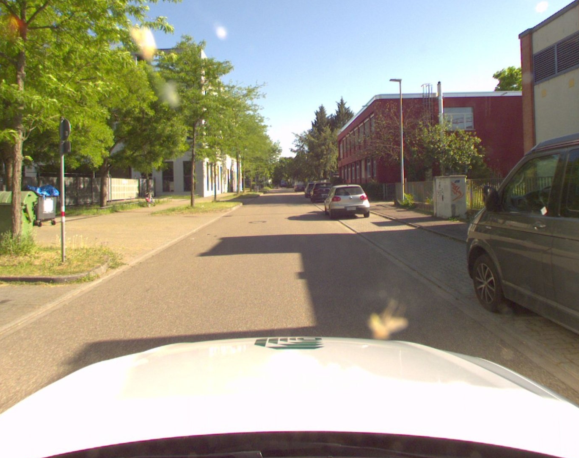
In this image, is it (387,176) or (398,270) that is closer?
(398,270)

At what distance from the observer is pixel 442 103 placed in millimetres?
32906

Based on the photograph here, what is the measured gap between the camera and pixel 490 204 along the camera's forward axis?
4656 mm

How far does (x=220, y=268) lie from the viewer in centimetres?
766

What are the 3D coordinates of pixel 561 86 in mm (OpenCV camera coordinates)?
(7988, -4155, 11828)

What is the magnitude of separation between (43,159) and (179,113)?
10.2m

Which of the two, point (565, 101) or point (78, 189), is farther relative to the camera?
point (78, 189)

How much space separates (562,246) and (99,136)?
1613 cm

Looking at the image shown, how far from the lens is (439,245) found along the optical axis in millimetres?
10041

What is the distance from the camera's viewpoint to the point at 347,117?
251 ft

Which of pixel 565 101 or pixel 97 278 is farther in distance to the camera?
pixel 565 101

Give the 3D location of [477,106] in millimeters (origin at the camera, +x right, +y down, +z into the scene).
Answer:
(15856, -10296, 34153)

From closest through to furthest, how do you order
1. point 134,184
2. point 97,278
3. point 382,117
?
point 97,278 → point 382,117 → point 134,184

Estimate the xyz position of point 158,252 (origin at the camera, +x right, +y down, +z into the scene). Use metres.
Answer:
(-3.25, 0.55, 10.21)

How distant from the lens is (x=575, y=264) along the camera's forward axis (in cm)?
342

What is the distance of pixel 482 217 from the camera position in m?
4.95

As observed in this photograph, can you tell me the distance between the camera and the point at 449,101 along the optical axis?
34.1 metres

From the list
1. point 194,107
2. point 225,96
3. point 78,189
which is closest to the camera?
point 225,96

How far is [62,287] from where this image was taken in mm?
6712

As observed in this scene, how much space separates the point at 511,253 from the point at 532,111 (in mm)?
11150

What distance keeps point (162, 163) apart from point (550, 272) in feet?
92.1

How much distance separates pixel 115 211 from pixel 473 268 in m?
23.0

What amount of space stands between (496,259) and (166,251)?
7738mm
